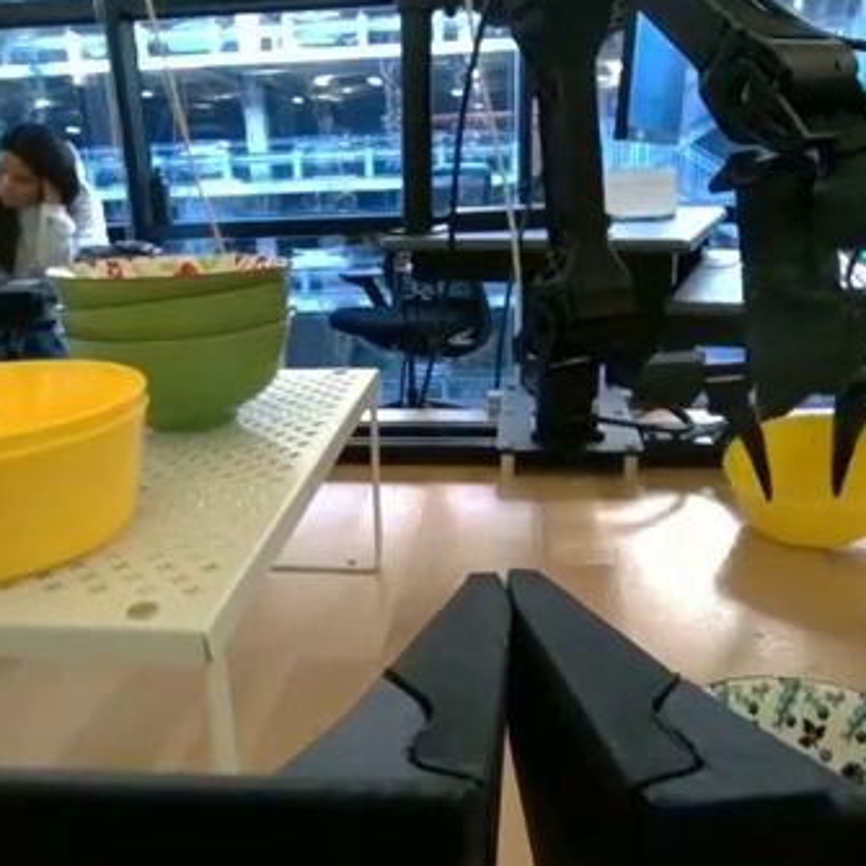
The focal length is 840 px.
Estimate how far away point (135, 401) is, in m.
0.29
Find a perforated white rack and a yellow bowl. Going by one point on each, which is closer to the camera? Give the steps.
Perforated white rack: pixel (146, 601), depth ≈ 25.6 cm
Yellow bowl: pixel (818, 520), depth ≈ 55.9 cm
Comparison: 25.6 < 55.9
Closer: perforated white rack
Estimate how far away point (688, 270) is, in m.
1.36
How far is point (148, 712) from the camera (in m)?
0.43
